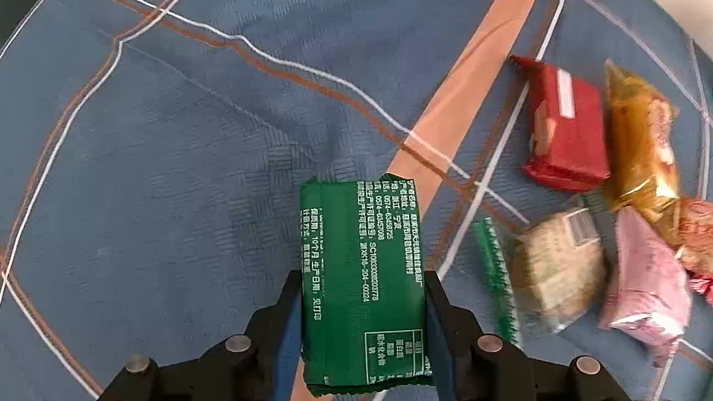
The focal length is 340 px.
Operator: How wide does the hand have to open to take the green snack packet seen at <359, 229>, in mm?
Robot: 37 mm or so.
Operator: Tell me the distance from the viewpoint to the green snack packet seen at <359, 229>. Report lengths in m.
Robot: Its depth is about 0.108 m.
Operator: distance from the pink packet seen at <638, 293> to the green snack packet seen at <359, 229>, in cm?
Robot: Approximately 13.0 cm.
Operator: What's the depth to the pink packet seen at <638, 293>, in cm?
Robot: 11.0 cm, roughly.
